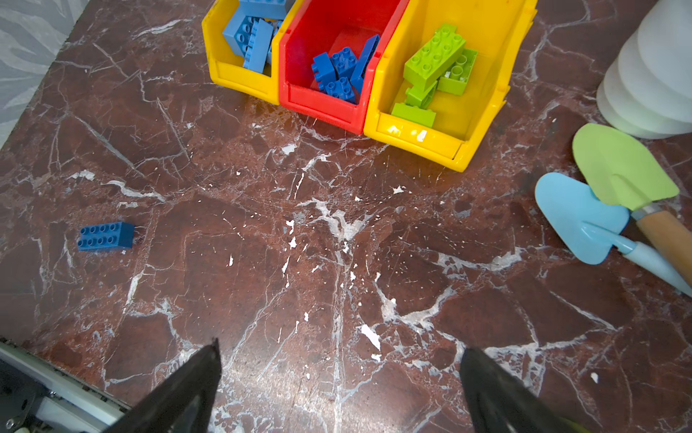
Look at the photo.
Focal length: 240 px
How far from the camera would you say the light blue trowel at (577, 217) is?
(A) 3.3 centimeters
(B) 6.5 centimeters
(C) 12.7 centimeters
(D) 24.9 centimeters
D
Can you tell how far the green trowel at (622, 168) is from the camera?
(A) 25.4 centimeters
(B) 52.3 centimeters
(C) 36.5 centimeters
A
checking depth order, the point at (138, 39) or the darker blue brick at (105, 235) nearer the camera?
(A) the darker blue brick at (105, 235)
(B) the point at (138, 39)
A
